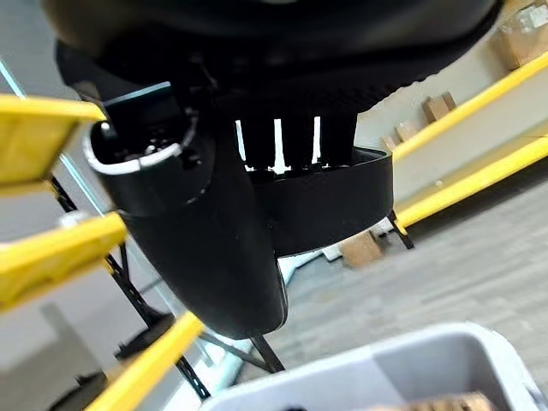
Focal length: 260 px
Input: Which one is less deep in the scene, the spot at column 439, row 34 or the spot at column 373, row 104? Return JSON.
Output: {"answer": "spot at column 439, row 34"}
Input: Looking at this photo, what's the depth of the spot at column 193, row 299? (in centimetres) Return JSON.
Output: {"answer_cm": 8.6}
Input: Which is nearer in depth, the spot at column 138, row 179 or the spot at column 250, row 335? Return JSON.
Output: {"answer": "spot at column 138, row 179"}
Input: If you measured straight from the spot at column 373, row 104 to the spot at column 193, row 299 with a ruler, what would you get? (in centimetres) Return JSON.
Output: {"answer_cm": 8.4}
